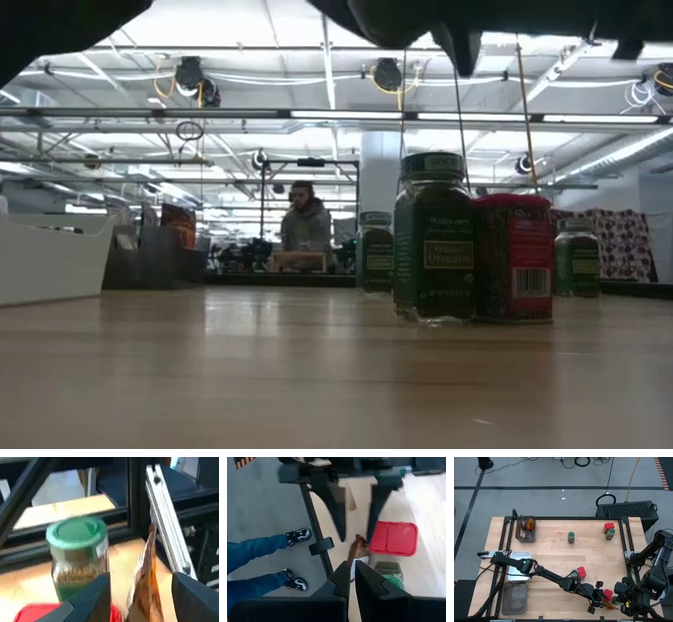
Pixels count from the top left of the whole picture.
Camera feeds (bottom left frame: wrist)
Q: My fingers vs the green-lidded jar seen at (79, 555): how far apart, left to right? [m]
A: left: 0.039 m
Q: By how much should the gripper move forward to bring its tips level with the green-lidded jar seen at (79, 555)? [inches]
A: ~1.8 in
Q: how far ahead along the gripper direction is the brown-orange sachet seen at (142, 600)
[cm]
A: ~1.7 cm
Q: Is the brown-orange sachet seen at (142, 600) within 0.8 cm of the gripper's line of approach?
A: no
